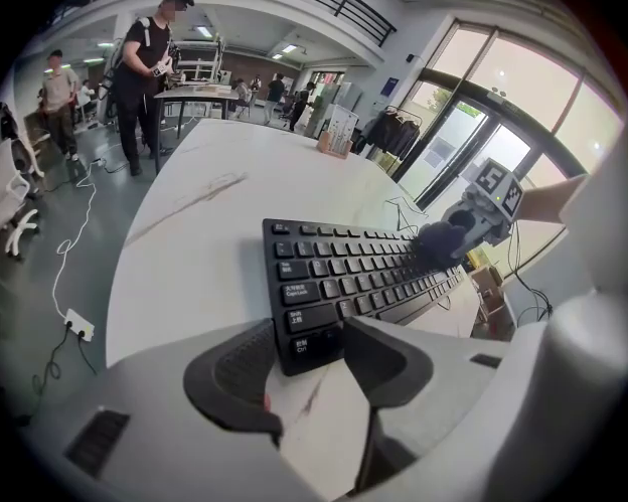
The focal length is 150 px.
(1) whats closer to the camera the surface at [198, 242] or the surface at [393, 167]
Tell me briefly.
Solution: The surface at [198, 242], it seems.
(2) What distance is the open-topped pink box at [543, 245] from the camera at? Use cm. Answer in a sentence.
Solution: I don't see the open-topped pink box anywhere in the frame.
(3) Roughly how far is the keyboard at [362, 279] from the surface at [226, 223] in the actual scene? Use cm. Tell me briefly.
Solution: I'd say 14.7cm.
